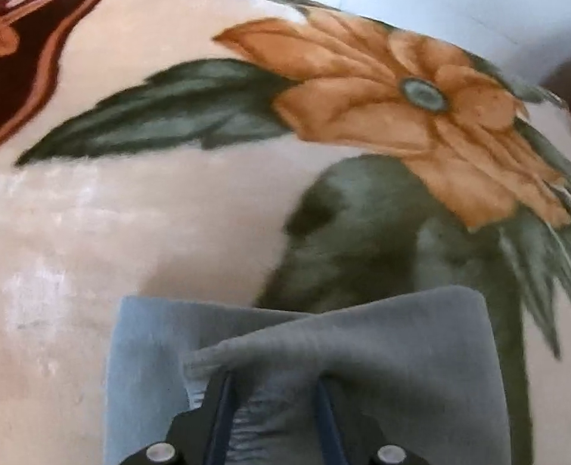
| pixel of the flowered blanket | column 77, row 271 |
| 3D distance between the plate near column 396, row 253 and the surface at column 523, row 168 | Not in frame |
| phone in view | No |
